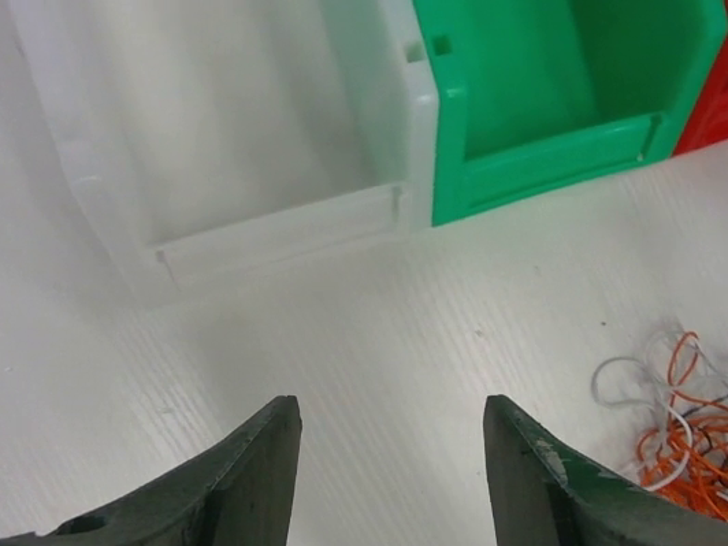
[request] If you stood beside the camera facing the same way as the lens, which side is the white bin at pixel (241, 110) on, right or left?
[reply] left
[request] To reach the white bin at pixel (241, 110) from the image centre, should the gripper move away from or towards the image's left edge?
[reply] towards
